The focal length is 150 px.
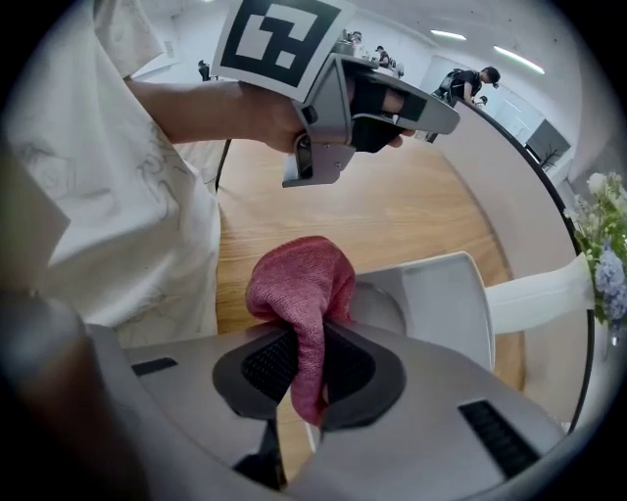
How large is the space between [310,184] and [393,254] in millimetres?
188

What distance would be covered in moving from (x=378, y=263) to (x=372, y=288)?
116 mm

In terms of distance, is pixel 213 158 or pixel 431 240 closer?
pixel 431 240

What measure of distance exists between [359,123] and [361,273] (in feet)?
0.448

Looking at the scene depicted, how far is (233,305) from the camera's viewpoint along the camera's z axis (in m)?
0.186

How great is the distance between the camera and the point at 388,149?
384mm

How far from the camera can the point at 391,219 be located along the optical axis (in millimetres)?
271

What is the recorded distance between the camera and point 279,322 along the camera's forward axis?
0.298ft

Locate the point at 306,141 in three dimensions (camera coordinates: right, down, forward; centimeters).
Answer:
(-0.8, -9.5, 11.6)

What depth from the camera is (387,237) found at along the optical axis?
0.835 feet

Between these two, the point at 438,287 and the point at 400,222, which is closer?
the point at 438,287

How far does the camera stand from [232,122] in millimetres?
95

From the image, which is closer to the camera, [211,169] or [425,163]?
[425,163]

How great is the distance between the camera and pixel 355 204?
0.906 feet

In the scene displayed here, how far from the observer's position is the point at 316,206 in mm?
266

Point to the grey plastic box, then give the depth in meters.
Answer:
(446, 304), 0.129 meters

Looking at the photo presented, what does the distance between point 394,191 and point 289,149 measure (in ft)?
0.913

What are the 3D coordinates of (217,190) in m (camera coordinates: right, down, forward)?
(-0.203, -0.119, 0.266)
